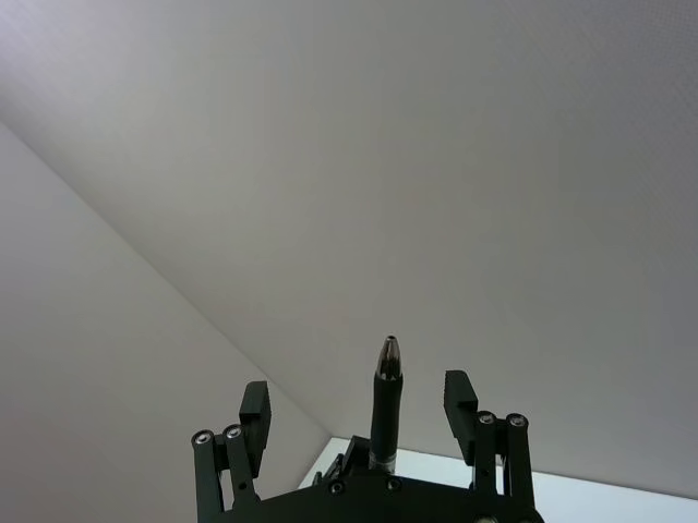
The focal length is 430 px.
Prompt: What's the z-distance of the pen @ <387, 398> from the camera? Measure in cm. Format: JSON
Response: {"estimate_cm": 14.7}

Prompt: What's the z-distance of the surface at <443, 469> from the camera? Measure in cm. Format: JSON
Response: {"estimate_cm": 58.5}

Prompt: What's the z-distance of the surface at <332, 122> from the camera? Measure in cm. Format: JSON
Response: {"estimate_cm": 29.7}

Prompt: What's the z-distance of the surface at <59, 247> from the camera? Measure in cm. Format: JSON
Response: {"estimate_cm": 66.2}

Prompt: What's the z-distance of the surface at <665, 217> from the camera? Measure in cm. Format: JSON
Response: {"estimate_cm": 21.0}

